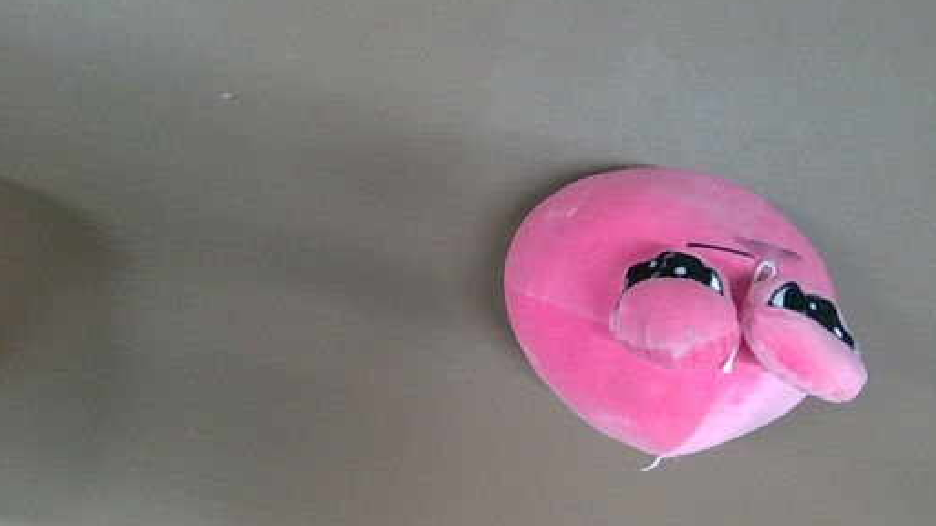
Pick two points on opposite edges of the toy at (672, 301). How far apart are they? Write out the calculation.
Actual size ≈ 15.0 cm
Endpoints: (628, 171), (721, 442)
Size in the image = √((721 - 628)² + (442 - 171)²) = 287 px
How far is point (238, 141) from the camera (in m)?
0.457
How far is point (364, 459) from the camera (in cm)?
51.4
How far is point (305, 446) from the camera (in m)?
0.513
